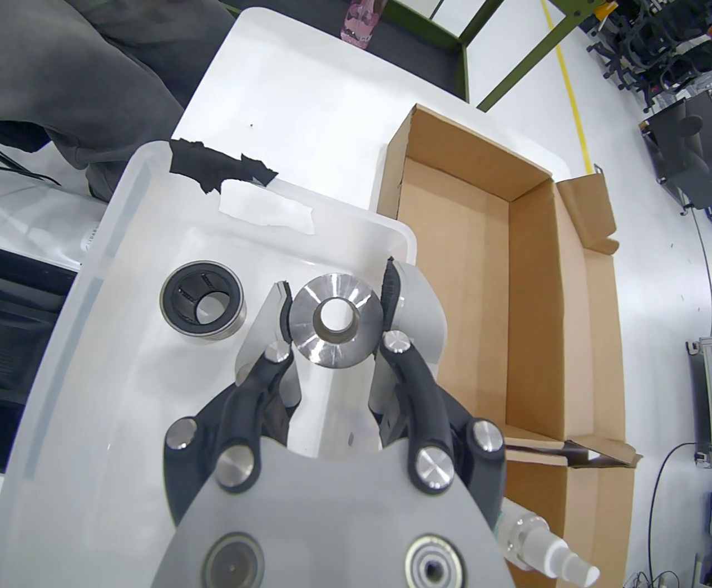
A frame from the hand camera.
<question>Give me the depth of the worktop near (289, 112). Measure in cm. Round it.</question>
<answer>32 centimetres</answer>
<question>Which is nearest the camera out of point (117, 459) and point (609, 514)?</question>
<answer>Point (117, 459)</answer>
<question>I want to know how far the cardboard box near (461, 267) is from the camera. Measure in cm. Round it.</question>
<answer>34 centimetres</answer>
<question>Please determine how far apart the cardboard box near (461, 267) and the worktop near (289, 112) are. Measure in cm. Round it.</question>
<answer>29 centimetres</answer>
<question>Do you think point (316, 89) or point (539, 354) is closer to the camera?</question>
<answer>Point (539, 354)</answer>
<question>distance from camera to point (606, 91)? Measure in cm. Round it.</question>
<answer>244 centimetres</answer>
